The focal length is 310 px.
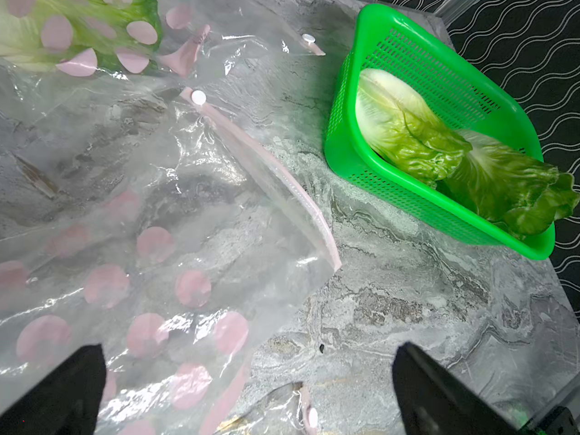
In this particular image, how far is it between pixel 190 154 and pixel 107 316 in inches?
7.76

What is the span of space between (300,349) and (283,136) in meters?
0.247

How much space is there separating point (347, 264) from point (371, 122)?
0.184 meters

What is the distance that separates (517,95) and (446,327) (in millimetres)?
530

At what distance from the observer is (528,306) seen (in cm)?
59.3

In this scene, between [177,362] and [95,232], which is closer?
[177,362]

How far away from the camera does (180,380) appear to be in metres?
0.192

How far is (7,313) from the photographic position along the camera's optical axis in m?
0.163

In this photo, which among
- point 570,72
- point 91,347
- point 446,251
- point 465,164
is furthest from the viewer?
point 570,72

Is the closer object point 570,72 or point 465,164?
point 465,164

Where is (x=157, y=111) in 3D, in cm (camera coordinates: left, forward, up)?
(15.3, 32.7, 11.4)

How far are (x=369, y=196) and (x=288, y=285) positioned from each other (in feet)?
0.620

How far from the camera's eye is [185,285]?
21.3 cm

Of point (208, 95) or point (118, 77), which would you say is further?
point (208, 95)

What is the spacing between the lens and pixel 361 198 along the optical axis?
1.505 feet

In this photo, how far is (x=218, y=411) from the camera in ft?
0.697

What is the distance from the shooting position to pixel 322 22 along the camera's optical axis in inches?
20.44

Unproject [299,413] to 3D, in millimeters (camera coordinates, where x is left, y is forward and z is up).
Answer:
(-7, 333, -185)

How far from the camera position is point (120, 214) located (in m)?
0.283

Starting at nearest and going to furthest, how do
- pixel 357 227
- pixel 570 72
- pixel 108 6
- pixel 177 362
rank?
pixel 177 362 → pixel 108 6 → pixel 357 227 → pixel 570 72

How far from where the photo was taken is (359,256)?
430mm

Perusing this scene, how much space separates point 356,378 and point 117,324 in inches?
11.40

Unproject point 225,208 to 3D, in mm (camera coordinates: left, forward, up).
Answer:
(75, 343, 10)
